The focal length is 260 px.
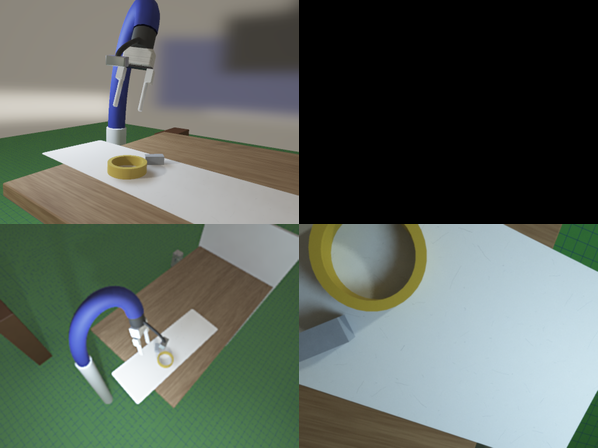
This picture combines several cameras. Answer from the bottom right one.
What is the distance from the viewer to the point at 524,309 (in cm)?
25.8

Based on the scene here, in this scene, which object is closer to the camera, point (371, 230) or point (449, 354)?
point (371, 230)

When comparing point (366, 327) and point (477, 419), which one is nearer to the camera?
point (366, 327)

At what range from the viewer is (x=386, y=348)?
251 mm

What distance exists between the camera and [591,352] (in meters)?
0.28

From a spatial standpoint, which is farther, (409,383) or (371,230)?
(409,383)

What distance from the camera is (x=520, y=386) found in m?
0.28

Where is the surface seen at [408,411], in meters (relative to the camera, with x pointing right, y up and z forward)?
(-0.041, -0.079, 0.267)

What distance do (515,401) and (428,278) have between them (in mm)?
160

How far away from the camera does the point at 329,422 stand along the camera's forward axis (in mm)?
261

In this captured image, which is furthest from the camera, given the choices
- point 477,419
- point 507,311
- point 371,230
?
point 477,419

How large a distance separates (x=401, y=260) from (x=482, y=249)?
0.08 m

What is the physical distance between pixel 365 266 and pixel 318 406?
0.482 ft

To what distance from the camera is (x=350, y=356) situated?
0.818ft

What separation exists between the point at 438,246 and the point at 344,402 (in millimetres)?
180

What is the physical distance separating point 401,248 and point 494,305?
0.10 m

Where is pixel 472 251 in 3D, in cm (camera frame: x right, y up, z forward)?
(2.3, 8.0, 24.2)

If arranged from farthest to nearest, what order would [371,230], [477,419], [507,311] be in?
[477,419] > [507,311] > [371,230]

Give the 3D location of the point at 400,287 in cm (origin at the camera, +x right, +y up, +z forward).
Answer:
(-4.5, 4.6, 24.1)

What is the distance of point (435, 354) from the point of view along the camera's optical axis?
25.8 centimetres

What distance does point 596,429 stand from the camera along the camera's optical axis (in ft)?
4.62

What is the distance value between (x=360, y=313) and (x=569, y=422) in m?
0.26

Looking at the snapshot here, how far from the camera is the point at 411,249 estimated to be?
0.773 feet
